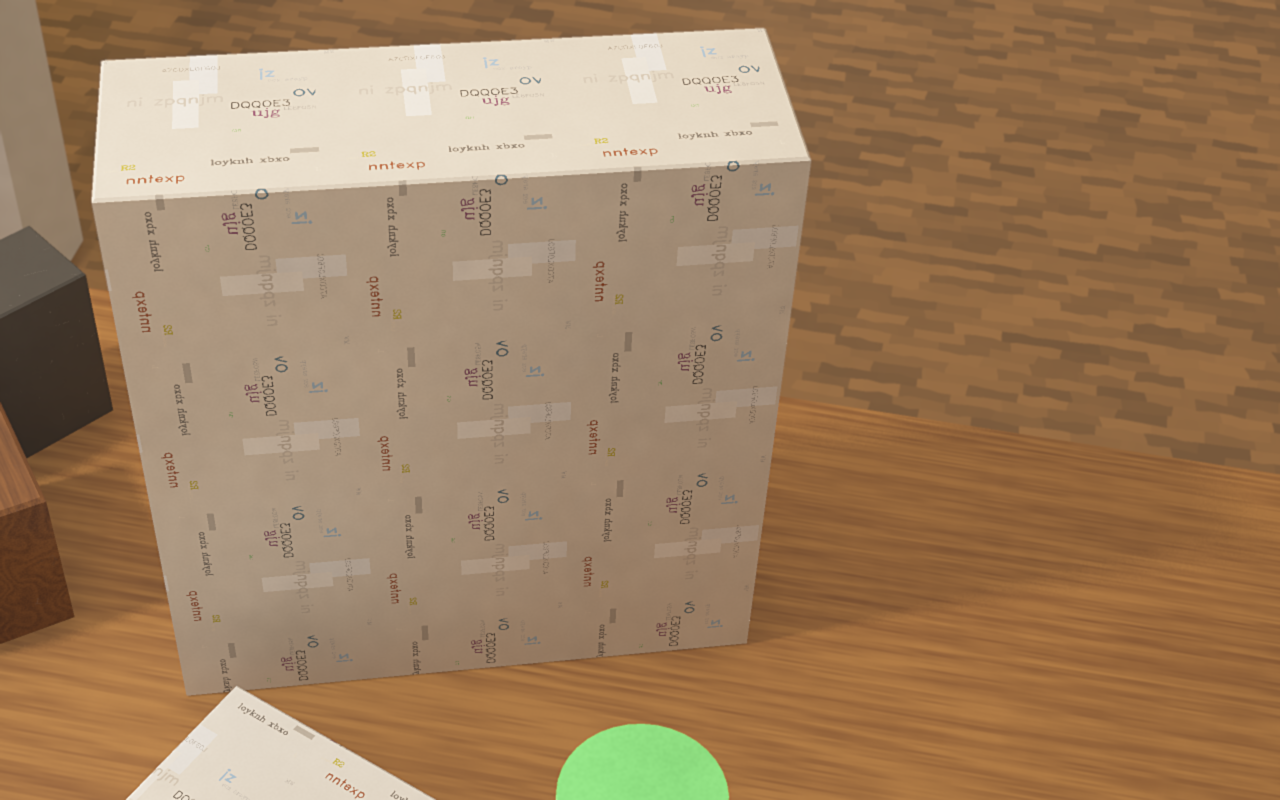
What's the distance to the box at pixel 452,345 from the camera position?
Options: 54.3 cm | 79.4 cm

54.3 cm

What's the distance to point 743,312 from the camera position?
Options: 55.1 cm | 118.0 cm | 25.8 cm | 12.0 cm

55.1 cm

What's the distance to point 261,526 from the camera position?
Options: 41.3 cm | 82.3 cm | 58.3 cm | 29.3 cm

58.3 cm

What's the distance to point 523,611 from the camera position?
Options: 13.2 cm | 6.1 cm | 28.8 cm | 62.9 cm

62.9 cm

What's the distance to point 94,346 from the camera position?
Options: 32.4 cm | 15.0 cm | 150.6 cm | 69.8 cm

69.8 cm

